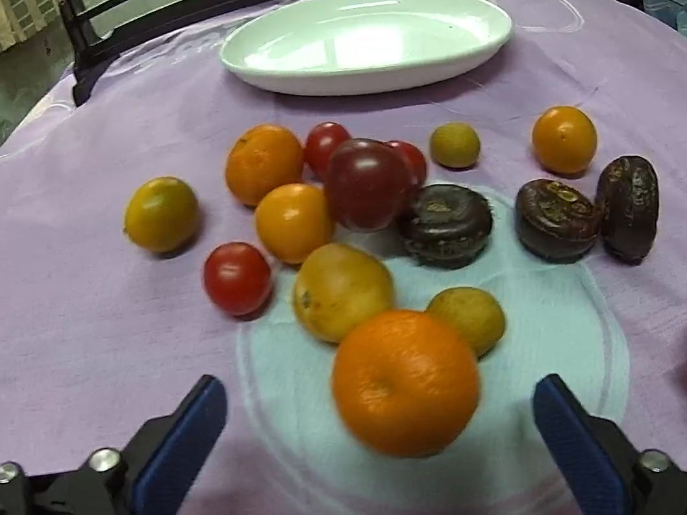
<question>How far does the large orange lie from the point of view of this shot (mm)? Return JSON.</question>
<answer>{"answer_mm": 103}</answer>
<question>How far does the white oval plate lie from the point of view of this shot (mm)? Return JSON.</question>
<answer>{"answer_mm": 326}</answer>
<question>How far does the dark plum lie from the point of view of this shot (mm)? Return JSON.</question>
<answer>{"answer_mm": 144}</answer>
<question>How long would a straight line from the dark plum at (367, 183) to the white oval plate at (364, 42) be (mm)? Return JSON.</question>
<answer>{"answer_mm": 251}</answer>
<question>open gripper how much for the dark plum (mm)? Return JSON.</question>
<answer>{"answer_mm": 35}</answer>
